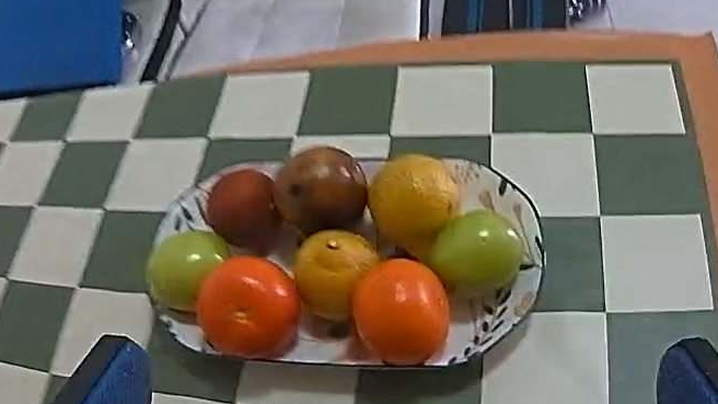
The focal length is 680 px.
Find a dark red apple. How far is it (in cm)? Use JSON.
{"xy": [322, 188], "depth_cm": 43.8}
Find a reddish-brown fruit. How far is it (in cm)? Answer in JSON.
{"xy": [243, 205], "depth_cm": 45.2}
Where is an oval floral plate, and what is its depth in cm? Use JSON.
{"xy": [522, 279], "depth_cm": 42.8}
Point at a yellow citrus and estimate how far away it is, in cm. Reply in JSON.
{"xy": [413, 199], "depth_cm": 43.0}
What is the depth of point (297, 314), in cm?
40.5
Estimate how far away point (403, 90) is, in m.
0.57
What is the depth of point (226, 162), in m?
0.55
